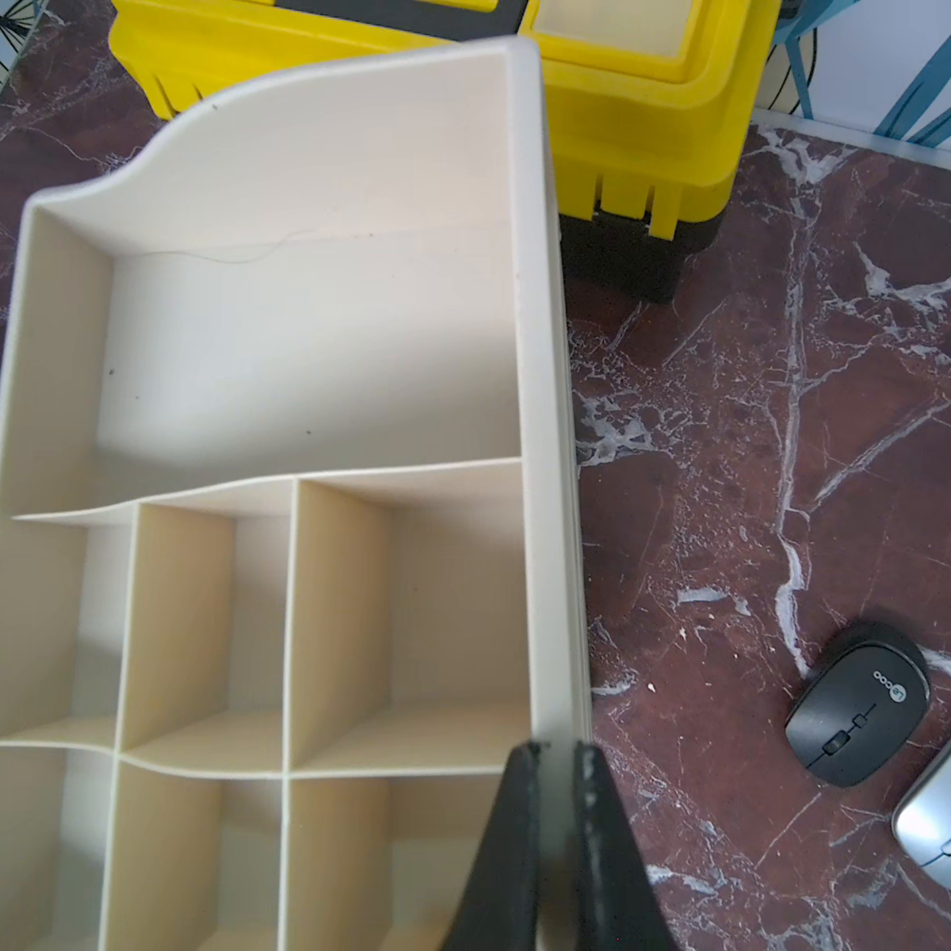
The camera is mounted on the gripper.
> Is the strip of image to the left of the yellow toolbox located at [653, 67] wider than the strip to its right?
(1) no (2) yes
(2)
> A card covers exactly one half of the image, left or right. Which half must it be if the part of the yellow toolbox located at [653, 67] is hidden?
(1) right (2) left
(1)
